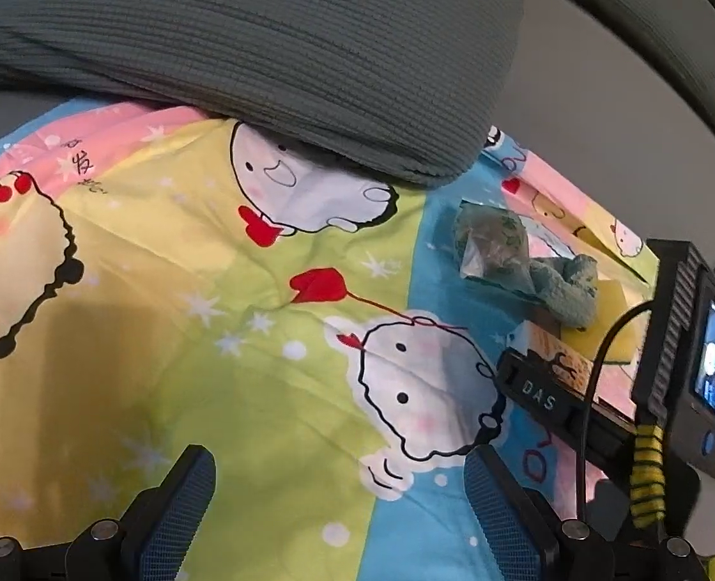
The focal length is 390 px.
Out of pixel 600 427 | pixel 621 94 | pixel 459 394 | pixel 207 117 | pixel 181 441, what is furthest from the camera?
pixel 621 94

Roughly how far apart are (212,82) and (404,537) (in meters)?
0.32

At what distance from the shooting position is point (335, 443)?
0.566ft

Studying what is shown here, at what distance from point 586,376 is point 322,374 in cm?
18.7

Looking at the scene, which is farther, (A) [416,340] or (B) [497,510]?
(A) [416,340]

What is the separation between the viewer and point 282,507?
0.477 ft

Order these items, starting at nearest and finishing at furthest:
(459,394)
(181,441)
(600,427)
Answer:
(600,427)
(181,441)
(459,394)

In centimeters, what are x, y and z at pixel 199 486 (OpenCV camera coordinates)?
(-4.2, 5.1, 9.0)

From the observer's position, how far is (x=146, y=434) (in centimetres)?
15.0

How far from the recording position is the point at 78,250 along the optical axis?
0.17 m

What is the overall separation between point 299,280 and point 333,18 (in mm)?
207

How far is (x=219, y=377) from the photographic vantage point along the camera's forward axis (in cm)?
18.0

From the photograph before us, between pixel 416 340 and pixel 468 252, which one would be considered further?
pixel 468 252

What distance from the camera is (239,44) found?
0.25m

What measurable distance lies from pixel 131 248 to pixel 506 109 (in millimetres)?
486

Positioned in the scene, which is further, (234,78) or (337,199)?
(337,199)

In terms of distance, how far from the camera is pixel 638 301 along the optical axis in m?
0.43

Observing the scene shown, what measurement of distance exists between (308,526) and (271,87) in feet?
0.94

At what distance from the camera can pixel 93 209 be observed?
19.3 cm

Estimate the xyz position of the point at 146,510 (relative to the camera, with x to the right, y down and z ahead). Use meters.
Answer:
(-0.048, 0.048, 0.070)

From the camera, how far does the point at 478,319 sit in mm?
275

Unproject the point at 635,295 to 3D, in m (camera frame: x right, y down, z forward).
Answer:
(0.377, -0.007, 0.440)

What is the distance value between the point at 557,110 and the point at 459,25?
0.26 meters
